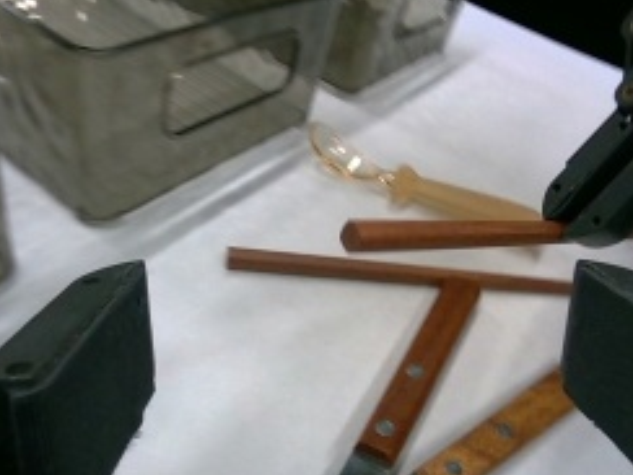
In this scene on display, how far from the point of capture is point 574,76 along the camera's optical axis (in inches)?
18.94

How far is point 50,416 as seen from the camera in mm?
64

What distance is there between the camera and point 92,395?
0.245ft

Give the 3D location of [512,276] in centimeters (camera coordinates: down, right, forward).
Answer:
(1.8, 9.0, 25.8)

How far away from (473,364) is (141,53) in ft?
0.55

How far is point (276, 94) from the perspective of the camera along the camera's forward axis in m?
0.28

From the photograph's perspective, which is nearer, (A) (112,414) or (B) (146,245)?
(A) (112,414)

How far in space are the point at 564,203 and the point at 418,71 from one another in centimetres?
25.2

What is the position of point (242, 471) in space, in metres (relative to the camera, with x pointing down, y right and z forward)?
(0.071, -0.022, 0.168)

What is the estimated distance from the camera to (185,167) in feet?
0.82

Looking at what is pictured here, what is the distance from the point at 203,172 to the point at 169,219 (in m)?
0.03

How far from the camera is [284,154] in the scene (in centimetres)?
29.6

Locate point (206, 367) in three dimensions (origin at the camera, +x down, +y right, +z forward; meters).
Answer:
(0.045, -0.038, 0.192)

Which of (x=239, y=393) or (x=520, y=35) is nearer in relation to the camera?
(x=239, y=393)

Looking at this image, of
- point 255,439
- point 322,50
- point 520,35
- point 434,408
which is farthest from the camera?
point 520,35

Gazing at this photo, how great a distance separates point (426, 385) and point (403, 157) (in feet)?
0.53

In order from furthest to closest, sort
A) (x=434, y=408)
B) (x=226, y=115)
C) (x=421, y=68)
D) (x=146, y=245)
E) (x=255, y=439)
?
(x=421, y=68) → (x=226, y=115) → (x=146, y=245) → (x=434, y=408) → (x=255, y=439)

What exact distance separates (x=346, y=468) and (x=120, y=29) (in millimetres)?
301

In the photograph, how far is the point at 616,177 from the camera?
182 millimetres

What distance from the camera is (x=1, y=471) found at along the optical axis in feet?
0.21

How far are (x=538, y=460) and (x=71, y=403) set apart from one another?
17.5 centimetres

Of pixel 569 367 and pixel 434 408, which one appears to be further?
pixel 434 408

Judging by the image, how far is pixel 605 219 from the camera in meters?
0.18
